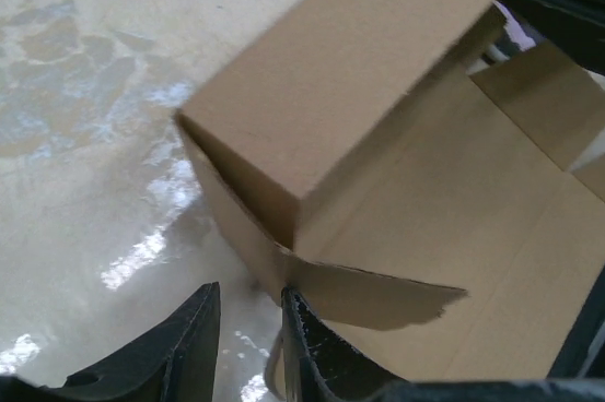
1. Along the gripper's axis, how far is the box at (396, 186) ahead of the jaws in cm?
Estimated 9.4 cm.
2. Could you tell me how far to the left or right the box at (396, 186) is from the fingers in cm?
Should be 7.7 cm right.
